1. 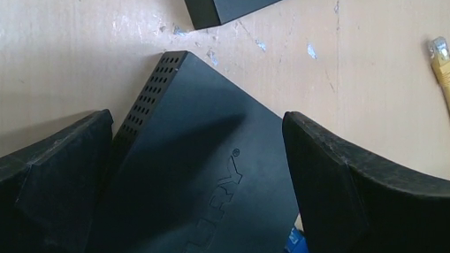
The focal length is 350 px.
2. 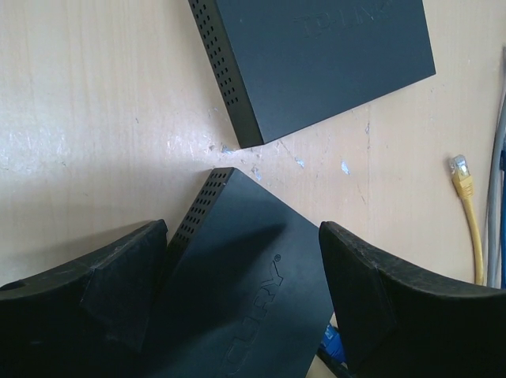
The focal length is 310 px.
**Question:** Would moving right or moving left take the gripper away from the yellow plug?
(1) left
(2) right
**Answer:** (1) left

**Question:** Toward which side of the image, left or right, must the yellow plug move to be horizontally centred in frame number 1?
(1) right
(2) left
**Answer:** (2) left

